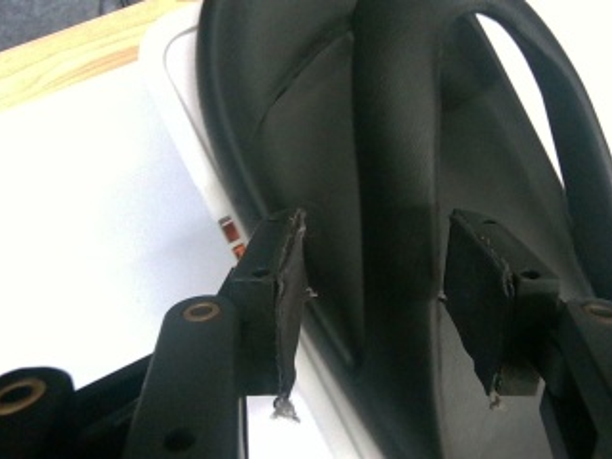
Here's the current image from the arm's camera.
Depth reading at pixel column 23, row 52? A rough figure will do. Spell it out.
=> Three hundred fifty-three millimetres
Which of pixel column 186, row 211 and pixel column 182, row 329 is at the front, depth-wise?
=> Pixel column 182, row 329
how far away is pixel column 228, row 349 from the camera in this shot
A rough figure will do. Spell it out.
=> Sixty-two millimetres
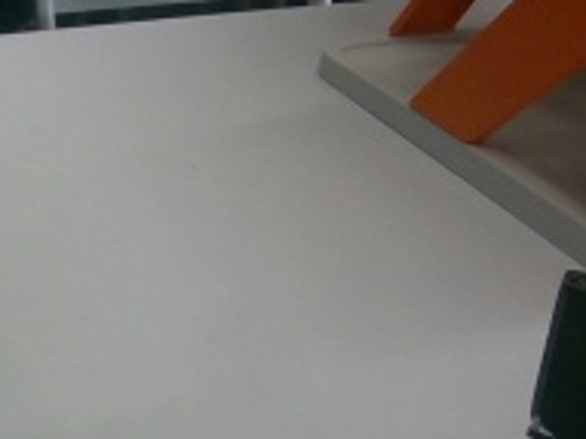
Depth reading at pixel column 145, row 305? A rough figure will do. Spell it out.
=> One hundred ninety-one millimetres
Which of pixel column 99, row 287 and pixel column 121, row 53 is at the front, depth-wise?
=> Pixel column 99, row 287
how far away is pixel column 69, row 388 from the camera in this shot
A rough figure will do. Spell it out.
=> One hundred sixty millimetres
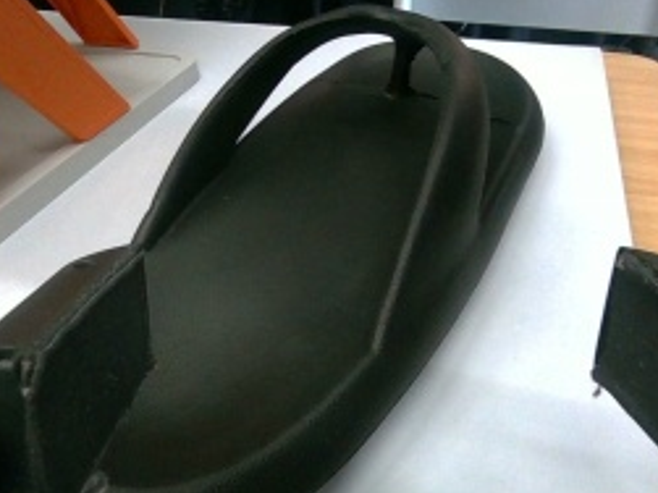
Depth reading at pixel column 43, row 329? A rough figure will do. Spell it out.
=> Sixty-nine millimetres
Which of pixel column 399, row 226 and pixel column 357, row 352 is at the front, depth-wise?
=> Pixel column 357, row 352
how far away is pixel column 651, row 95 from the camera in this shot
A rough figure will do. Spell it out.
=> Three hundred fifty-four millimetres
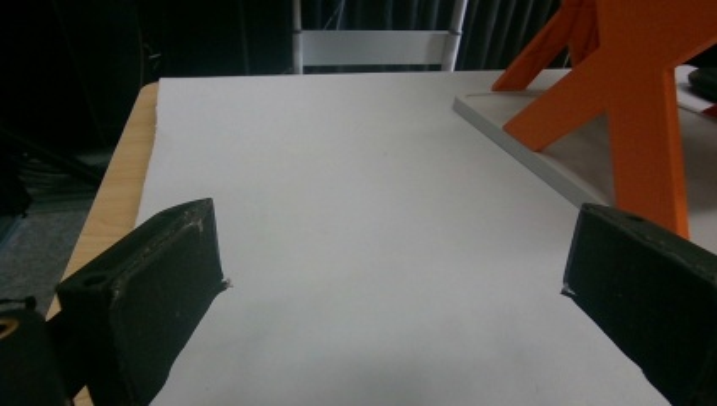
Depth reading at pixel column 269, row 26? A rough figure will do. Spell it out.
=> One thousand six hundred sixty-five millimetres
Which of pixel column 599, row 88 and pixel column 361, row 105 is at the front, depth-wise?
=> Pixel column 599, row 88
how far away is pixel column 71, row 210 from the camera in this shot
A rough figure will do. Spell it out.
=> One thousand two hundred seven millimetres
